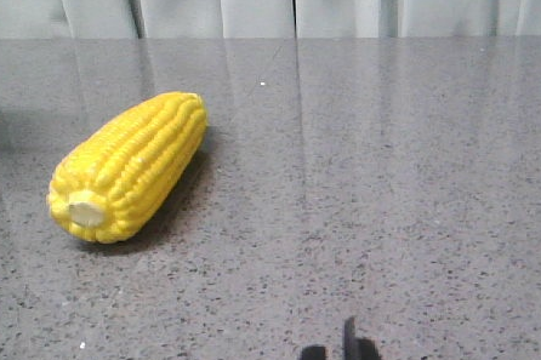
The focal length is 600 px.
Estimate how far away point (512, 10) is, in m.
0.715
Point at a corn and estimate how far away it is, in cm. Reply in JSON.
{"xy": [112, 182], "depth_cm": 28.6}
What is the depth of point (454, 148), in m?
0.413
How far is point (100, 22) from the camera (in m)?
0.750
